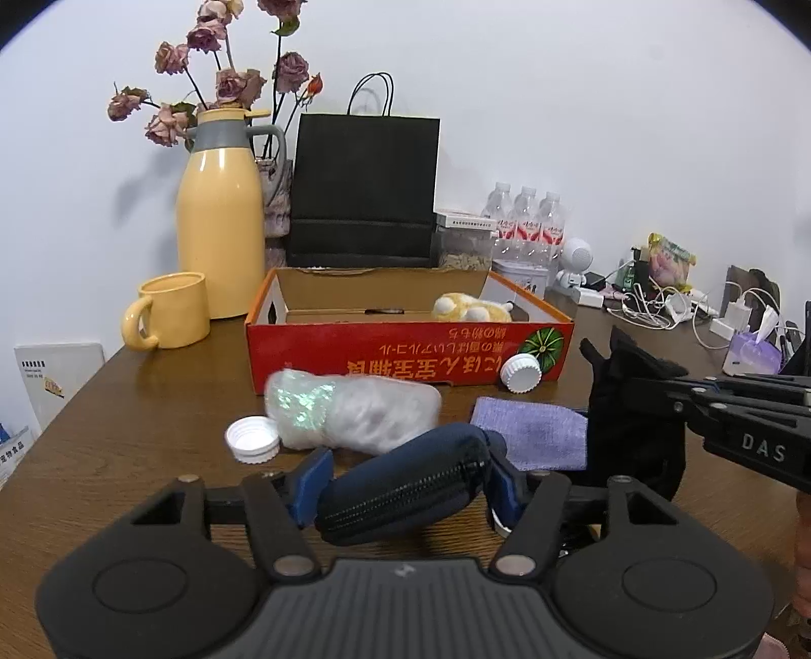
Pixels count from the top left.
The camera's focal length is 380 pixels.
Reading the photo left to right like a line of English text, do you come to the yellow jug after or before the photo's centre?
Before.
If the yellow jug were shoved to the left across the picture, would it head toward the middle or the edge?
The edge.
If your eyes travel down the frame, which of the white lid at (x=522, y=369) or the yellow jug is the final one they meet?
The white lid.
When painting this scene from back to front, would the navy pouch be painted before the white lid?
No.
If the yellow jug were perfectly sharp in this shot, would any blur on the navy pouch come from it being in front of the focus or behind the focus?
In front of the focus.
